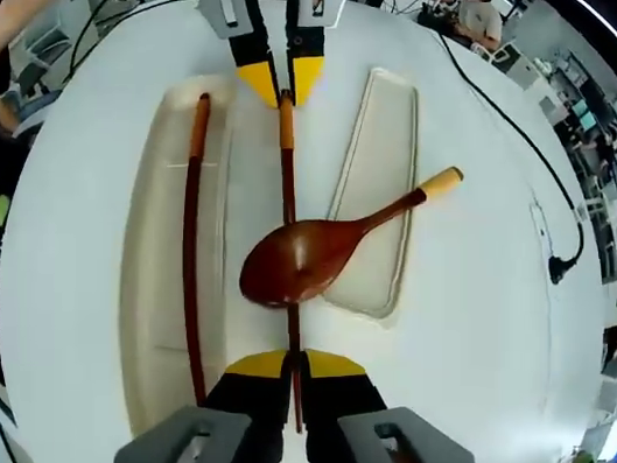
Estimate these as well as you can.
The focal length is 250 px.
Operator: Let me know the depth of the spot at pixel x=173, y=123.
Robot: ~5.8 inches
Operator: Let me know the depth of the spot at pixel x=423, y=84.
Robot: ~9.2 inches
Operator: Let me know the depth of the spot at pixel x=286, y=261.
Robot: ~4.8 inches
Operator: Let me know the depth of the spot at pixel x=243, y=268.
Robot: ~4.9 inches
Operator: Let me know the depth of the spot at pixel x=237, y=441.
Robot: ~1.7 inches
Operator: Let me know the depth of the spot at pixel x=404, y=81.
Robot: ~8.8 inches
